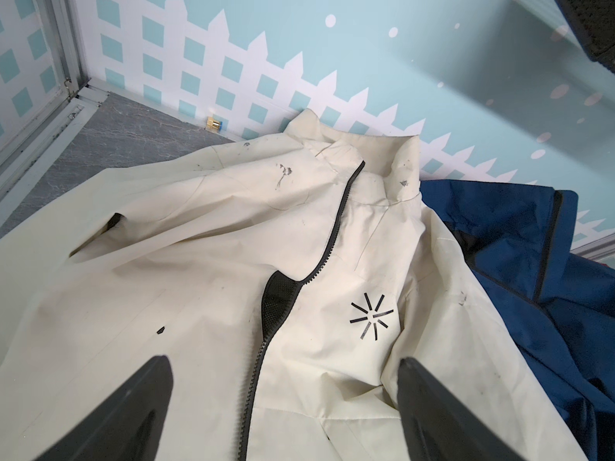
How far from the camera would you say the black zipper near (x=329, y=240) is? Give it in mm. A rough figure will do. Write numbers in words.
Two hundred eighty-nine millimetres

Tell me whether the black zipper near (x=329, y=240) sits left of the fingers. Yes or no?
No

